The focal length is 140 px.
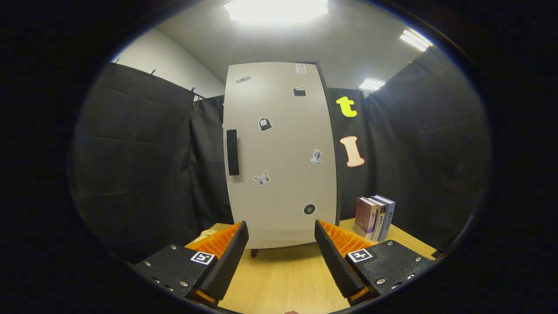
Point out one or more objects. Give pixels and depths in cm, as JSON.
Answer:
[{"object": "pale cabinet", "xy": [281, 157], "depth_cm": 41.3}]

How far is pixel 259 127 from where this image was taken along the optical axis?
0.41 m

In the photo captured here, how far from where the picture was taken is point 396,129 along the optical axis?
0.83 meters

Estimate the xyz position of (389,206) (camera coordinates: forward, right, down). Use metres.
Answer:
(0.438, 0.440, 0.206)

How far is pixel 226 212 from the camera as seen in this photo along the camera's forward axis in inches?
37.14

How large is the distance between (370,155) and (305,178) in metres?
0.98

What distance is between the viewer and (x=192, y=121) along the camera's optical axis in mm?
1029

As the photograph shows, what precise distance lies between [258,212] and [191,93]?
1.43 m

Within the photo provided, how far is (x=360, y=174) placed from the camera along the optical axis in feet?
3.52

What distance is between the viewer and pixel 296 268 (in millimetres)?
405

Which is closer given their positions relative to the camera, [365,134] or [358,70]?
[365,134]

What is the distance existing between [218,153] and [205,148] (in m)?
0.13

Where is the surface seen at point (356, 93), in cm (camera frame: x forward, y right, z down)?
(124.8, 81.4, -86.8)

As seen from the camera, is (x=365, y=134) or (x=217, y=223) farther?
(x=365, y=134)

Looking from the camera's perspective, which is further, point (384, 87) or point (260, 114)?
point (384, 87)

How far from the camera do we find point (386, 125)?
934mm

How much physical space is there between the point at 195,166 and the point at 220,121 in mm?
480

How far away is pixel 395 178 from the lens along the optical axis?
833 mm
